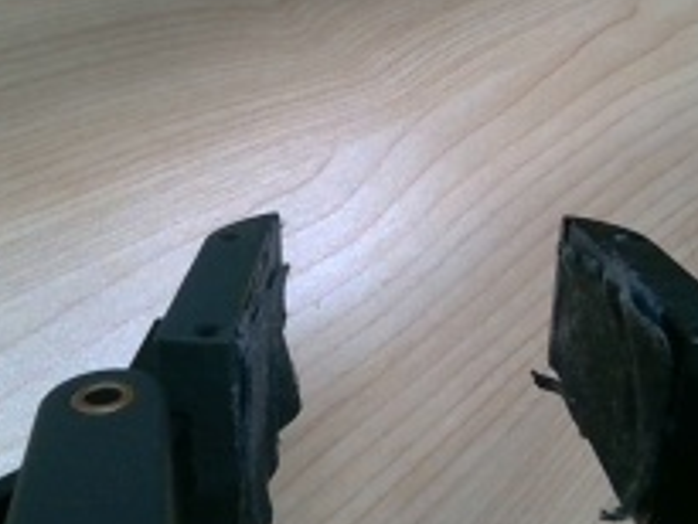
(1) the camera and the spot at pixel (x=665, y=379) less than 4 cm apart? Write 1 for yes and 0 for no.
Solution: 0
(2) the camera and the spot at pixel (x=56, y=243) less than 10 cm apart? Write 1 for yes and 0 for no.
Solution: 0
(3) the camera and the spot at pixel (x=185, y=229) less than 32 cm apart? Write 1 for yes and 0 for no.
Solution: 1
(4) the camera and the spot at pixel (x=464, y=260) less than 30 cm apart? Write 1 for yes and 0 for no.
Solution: 1
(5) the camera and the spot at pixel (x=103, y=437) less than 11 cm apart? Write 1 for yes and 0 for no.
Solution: 1
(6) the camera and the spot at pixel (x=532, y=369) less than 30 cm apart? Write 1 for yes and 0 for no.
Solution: 1
